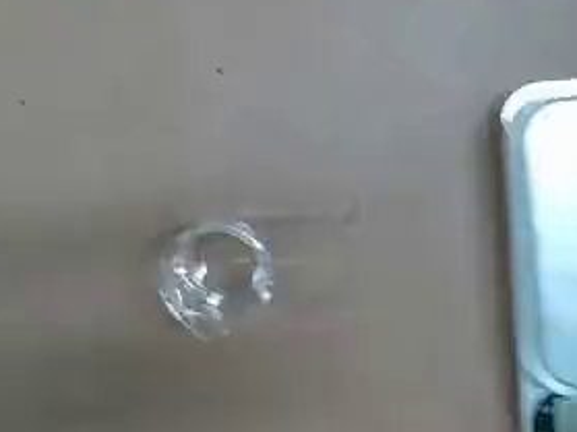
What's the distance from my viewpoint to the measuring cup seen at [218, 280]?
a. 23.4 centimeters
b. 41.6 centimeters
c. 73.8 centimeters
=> b.
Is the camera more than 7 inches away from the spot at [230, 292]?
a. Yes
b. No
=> a.
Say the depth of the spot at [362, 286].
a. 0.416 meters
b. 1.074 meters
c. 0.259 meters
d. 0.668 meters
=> a.
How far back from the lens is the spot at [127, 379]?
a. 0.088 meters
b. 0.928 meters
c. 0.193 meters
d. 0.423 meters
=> d.
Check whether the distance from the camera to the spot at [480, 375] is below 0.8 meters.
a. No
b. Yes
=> b.
